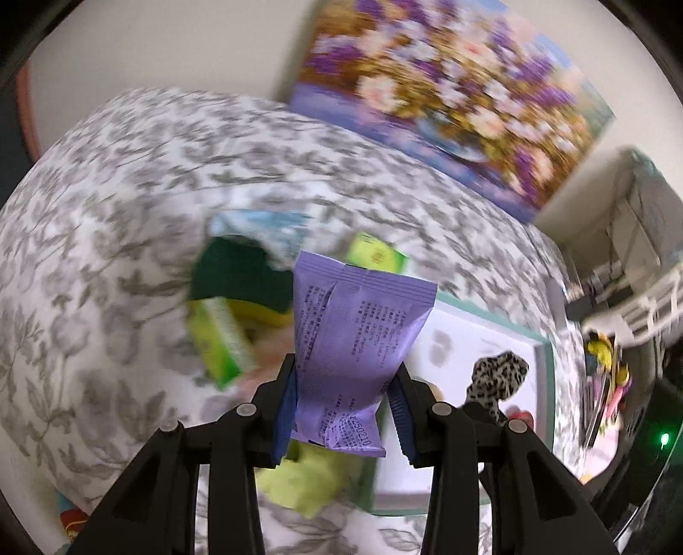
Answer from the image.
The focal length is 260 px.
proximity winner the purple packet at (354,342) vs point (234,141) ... purple packet at (354,342)
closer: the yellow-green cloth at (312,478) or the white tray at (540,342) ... yellow-green cloth
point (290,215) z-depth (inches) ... 9
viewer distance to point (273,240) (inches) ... 8
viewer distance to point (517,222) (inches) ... 20
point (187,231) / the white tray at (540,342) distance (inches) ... 20
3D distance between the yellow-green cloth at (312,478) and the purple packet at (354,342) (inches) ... 6
